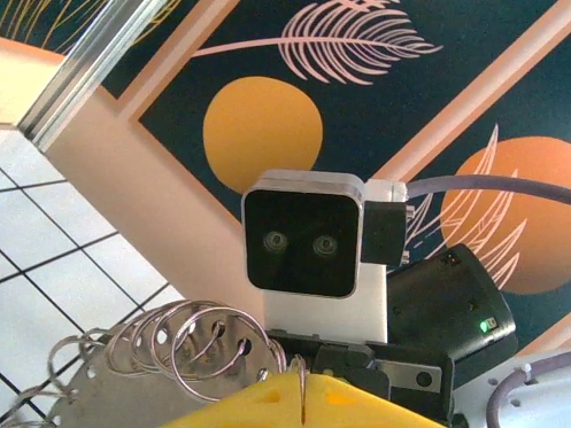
Operator: i need the depth for the spot at column 446, row 209
In centimeters, please. Don't use digits.
Robot: sixty-six centimetres
Operator: I'd like to know which is nearer the camera: the spot at column 512, row 359 or the spot at column 292, row 36.
Robot: the spot at column 512, row 359
Operator: From the viewpoint of this shot, is the spot at column 114, row 317 under 110 centimetres away?
Robot: yes
Operator: How far from the spot at column 512, row 359 is the spot at column 1, row 72 (centimeters)? Don't use digits.
Robot: sixty-four centimetres
